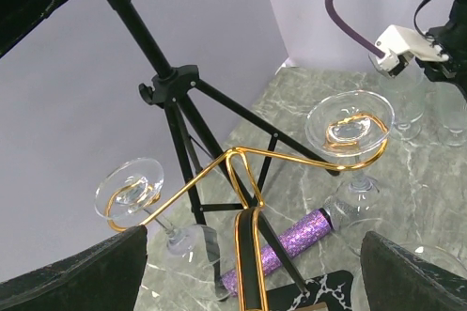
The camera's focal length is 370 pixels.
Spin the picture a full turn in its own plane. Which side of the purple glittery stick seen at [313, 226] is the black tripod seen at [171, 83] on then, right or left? left
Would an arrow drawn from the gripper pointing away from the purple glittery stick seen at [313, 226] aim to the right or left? left
